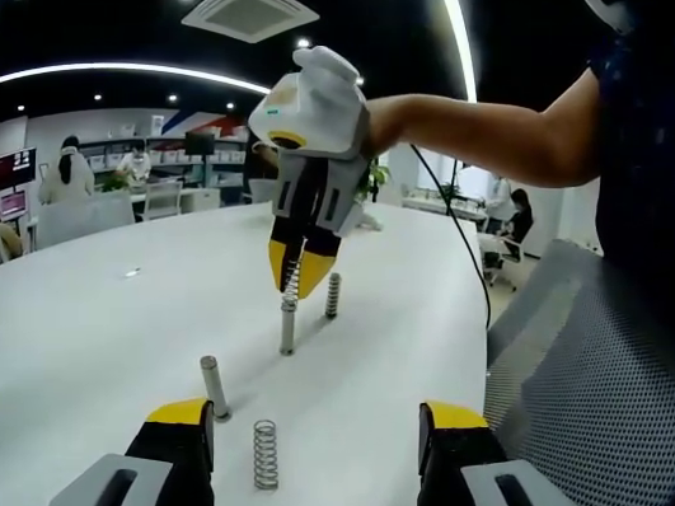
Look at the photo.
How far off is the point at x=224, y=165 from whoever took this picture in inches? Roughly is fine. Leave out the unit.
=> 162
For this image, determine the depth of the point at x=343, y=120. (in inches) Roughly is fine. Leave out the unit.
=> 7
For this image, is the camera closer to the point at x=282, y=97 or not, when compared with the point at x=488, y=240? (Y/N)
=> Y
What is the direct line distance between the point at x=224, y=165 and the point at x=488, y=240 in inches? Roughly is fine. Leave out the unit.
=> 166
